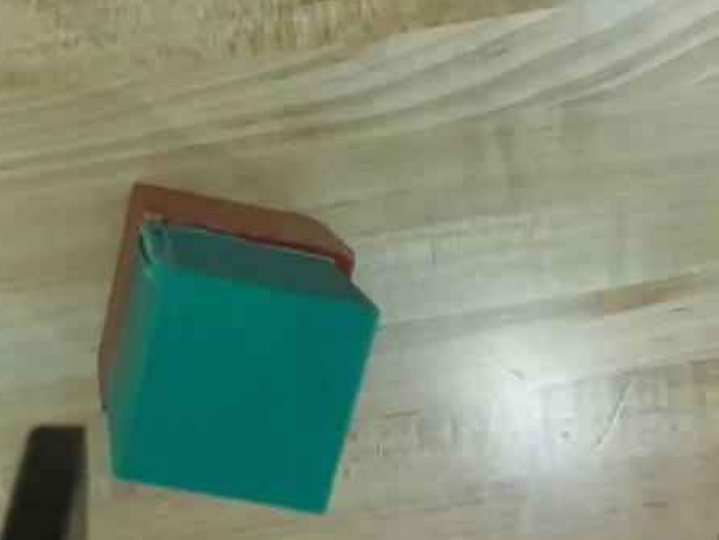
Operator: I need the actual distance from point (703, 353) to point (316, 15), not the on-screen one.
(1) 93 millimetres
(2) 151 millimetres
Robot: 2
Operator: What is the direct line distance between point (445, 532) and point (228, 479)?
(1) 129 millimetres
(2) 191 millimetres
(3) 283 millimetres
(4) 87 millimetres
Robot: 1
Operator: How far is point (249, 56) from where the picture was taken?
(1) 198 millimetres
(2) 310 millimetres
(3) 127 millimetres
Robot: 2
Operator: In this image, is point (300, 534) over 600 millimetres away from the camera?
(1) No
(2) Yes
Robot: 1
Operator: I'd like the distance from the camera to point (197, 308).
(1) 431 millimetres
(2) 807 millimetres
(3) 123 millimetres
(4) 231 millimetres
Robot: 4
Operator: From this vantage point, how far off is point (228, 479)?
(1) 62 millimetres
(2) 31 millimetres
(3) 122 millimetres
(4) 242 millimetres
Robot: 4
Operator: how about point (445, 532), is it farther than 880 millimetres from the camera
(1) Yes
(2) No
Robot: 2
